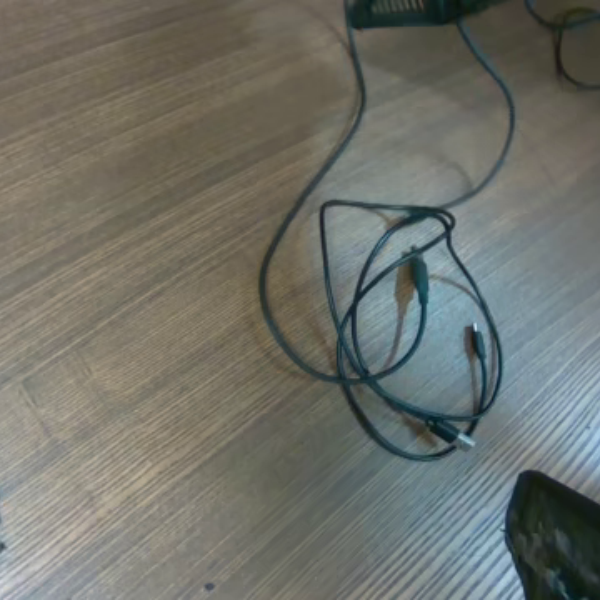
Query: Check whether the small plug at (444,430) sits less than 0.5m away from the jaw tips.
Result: yes
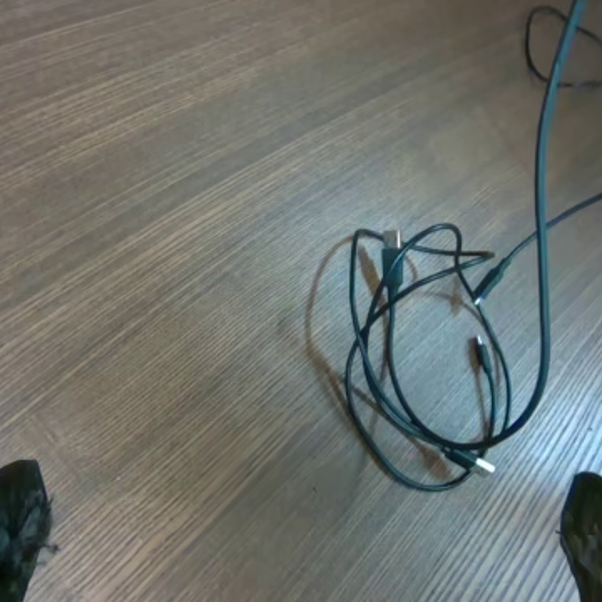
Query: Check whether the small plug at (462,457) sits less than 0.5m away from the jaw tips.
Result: yes
